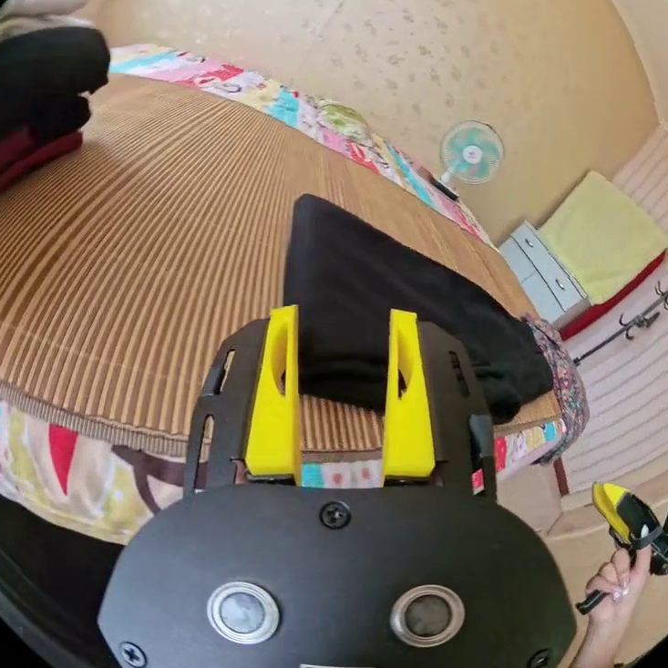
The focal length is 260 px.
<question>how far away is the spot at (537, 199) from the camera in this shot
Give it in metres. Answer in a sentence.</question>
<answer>The scene depth at the spot at (537, 199) is 1.82 m.</answer>
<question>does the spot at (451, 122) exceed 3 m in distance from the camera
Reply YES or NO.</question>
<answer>NO</answer>
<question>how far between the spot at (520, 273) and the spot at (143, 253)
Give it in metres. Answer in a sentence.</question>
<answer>The real-world distance between the spot at (520, 273) and the spot at (143, 253) is approximately 2.72 m.</answer>
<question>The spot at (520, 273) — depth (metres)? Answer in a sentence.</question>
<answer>The distance between the lens and the spot at (520, 273) is 2.01 m.</answer>
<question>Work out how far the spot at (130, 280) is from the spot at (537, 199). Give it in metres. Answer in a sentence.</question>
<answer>Going straight from the spot at (130, 280) to the spot at (537, 199) covers 3.01 m.</answer>
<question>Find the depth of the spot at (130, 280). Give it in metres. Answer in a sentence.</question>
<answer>Seen from the camera, the spot at (130, 280) lies at a depth of 0.20 m.</answer>
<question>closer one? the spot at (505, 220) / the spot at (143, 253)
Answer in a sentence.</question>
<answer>Comparing the spot at (505, 220) with the spot at (143, 253), the nearer to the camera is the spot at (143, 253).</answer>
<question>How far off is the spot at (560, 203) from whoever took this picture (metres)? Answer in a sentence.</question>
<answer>The spot at (560, 203) has a depth from the camera of 1.82 m.</answer>
